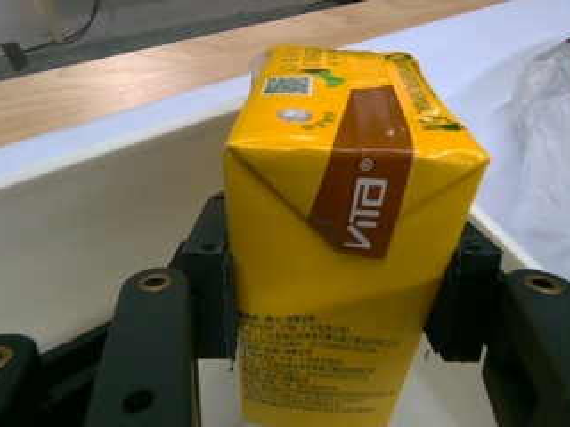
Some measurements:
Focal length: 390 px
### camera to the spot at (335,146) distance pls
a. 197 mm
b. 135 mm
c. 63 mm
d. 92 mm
c

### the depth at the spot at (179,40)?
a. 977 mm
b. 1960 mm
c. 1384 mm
c

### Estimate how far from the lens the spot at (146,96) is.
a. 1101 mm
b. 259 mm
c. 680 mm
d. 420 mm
b

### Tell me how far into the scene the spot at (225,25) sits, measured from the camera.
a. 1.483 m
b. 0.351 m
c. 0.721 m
a

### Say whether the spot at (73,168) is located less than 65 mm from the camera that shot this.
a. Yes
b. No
b

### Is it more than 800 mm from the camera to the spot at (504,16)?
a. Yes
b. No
b

